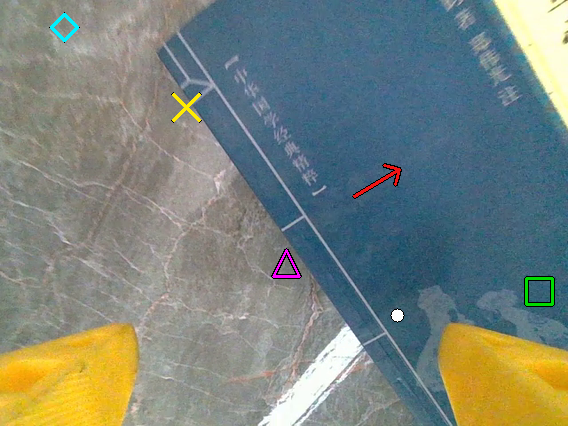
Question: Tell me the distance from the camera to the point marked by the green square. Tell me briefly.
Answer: 11.0 centimeters from the camera.

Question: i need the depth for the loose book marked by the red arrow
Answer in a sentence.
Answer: Its depth is about 10.6 centimeters.

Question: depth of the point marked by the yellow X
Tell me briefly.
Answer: Somewhere near 11.6 centimeters.

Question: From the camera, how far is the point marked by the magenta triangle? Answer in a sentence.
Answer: The depth is 12.4 centimeters.

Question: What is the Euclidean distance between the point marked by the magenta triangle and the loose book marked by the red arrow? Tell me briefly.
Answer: About 5.0 centimeters.

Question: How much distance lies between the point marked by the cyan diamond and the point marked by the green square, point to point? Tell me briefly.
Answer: approx 17.7 centimeters

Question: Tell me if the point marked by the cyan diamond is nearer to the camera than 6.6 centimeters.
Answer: No.

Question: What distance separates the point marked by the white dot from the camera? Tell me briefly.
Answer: About 11.6 centimeters.

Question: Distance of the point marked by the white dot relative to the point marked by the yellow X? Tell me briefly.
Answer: About 9.9 centimeters apart.

